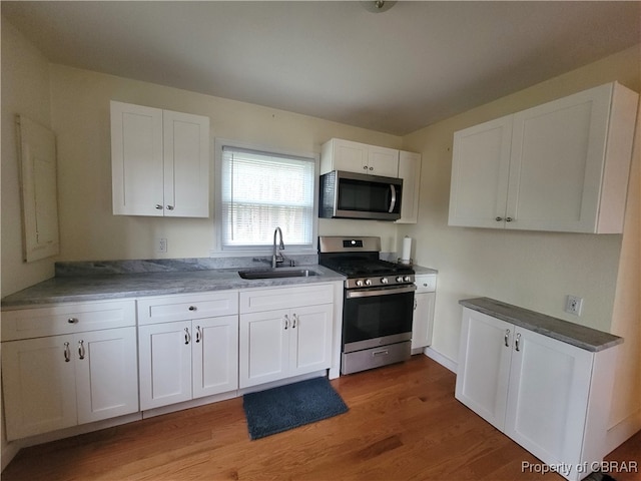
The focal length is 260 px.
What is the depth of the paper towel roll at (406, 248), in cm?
305.7
